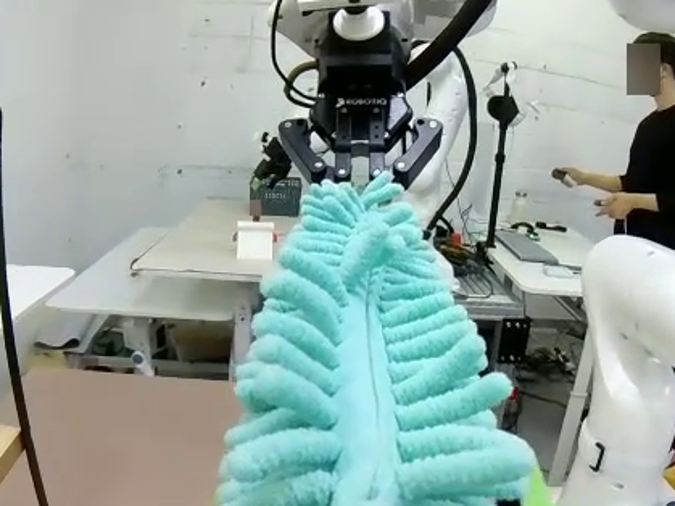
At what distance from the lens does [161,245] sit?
68.88 inches

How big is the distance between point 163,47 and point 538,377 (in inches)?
103.83

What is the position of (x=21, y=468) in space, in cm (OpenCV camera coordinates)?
(-32.7, 21.1, 50.7)

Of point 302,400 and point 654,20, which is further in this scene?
point 654,20

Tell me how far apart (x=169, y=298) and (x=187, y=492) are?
1250 mm

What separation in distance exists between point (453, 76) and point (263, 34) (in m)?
1.729

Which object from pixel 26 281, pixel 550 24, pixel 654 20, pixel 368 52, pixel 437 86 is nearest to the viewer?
pixel 368 52

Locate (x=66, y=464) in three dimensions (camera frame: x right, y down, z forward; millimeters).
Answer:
(-281, 210, 526)

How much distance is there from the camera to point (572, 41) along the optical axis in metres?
3.073

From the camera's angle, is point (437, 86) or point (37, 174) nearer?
point (437, 86)

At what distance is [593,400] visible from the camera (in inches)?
23.29

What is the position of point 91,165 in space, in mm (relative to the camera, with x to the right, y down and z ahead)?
(-1358, -511, 3016)

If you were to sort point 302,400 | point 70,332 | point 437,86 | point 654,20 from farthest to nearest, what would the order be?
1. point 70,332
2. point 437,86
3. point 654,20
4. point 302,400

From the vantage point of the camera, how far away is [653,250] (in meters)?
0.556

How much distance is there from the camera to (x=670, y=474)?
0.678m

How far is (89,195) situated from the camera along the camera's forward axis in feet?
10.015

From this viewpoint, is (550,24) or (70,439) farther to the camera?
(550,24)

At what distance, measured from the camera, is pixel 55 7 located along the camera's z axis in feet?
8.061

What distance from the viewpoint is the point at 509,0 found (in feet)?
9.819

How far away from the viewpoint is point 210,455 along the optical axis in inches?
22.61

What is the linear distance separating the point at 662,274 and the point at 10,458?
0.571 m

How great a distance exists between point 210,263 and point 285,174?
44.3 centimetres

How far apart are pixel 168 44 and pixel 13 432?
116.46 inches
